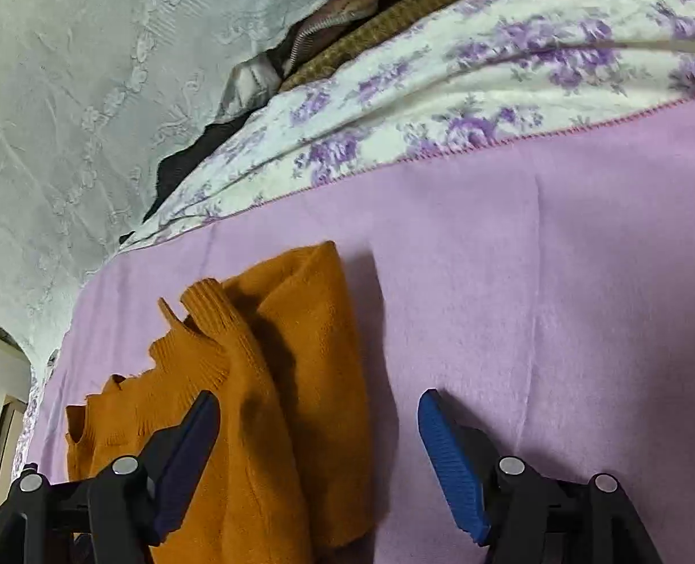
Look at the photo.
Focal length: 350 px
Range to the spot at (297, 337)? Answer in inches.
Answer: The depth is 5.6 inches.
Estimate the camera's range to the spot at (596, 348). Answer in inches.
Answer: It's about 3.3 inches away.
Could you estimate how far the spot at (322, 330) is from the camera? Answer in inches.
Answer: That's 5.4 inches.
From where this photo was taken, how far away is the spot at (548, 140)? Answer in inches.
Answer: Its depth is about 5.0 inches.
Depth check: which is nearer the camera, the spot at (529, 216) or the spot at (231, 148)?
Answer: the spot at (529, 216)
What depth does the camera see the spot at (83, 424) at? Answer in inches.
Answer: That's 9.7 inches.
